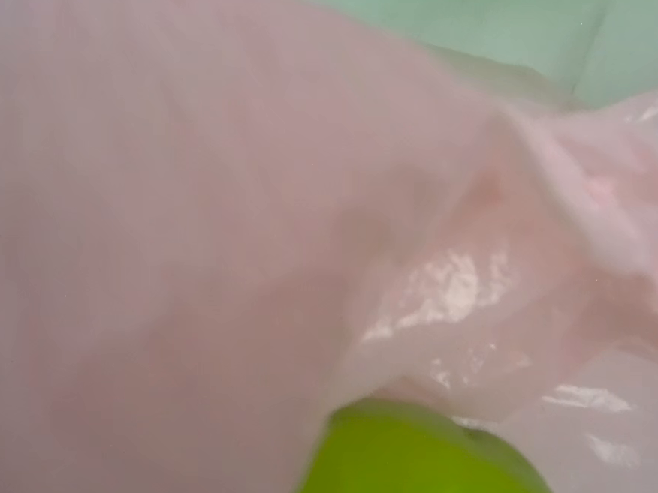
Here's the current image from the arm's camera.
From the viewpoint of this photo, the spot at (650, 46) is 18 centimeters away.
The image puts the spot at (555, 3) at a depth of 19 centimeters.
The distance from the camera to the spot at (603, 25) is 19 centimeters.
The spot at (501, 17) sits 19 centimeters from the camera.
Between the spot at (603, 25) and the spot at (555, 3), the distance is 2 centimeters.
